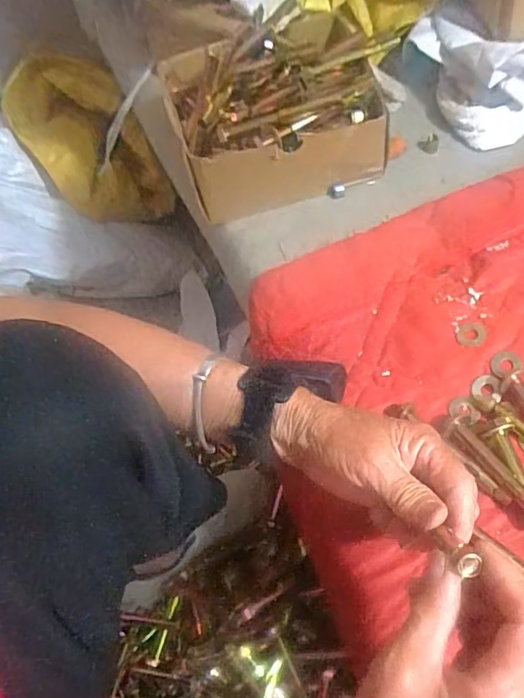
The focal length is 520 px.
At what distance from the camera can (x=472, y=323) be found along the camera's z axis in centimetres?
41.9

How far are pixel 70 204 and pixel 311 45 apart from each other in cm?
60.1

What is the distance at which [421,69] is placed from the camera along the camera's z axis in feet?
1.862

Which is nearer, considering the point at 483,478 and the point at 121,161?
the point at 483,478

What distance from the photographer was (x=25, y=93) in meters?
1.026

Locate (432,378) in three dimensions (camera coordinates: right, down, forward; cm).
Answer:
(13.7, 2.7, 39.7)

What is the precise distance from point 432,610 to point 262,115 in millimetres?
436

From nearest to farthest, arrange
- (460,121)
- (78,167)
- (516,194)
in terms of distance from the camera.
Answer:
(516,194)
(460,121)
(78,167)

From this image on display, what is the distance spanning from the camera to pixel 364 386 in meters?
0.409

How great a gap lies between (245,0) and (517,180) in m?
0.297

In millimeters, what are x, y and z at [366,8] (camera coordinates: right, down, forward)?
(116, -325, 601)

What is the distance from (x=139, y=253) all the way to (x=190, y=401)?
0.737 m

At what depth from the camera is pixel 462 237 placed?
1.502ft

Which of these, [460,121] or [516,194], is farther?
[460,121]

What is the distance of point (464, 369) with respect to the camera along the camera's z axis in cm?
39.6

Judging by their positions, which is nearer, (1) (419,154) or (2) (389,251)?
(2) (389,251)

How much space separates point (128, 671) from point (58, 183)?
783 mm

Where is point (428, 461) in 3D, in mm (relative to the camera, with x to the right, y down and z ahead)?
(96, 65, 276)

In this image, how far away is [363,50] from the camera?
49.9cm

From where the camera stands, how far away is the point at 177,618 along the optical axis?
53.9 cm

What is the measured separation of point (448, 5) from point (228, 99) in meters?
0.233

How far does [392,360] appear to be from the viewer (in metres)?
0.415

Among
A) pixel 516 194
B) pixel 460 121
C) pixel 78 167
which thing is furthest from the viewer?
pixel 78 167
